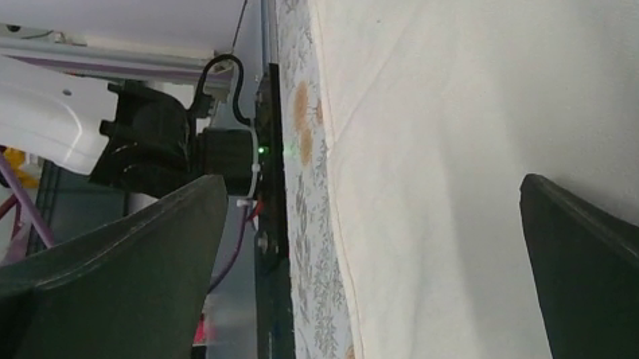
- the cloth at 575,15 along-axis offset from the fingertips: 0.04 m.
- side shift to align with the cloth at 575,15: 0.06 m right.
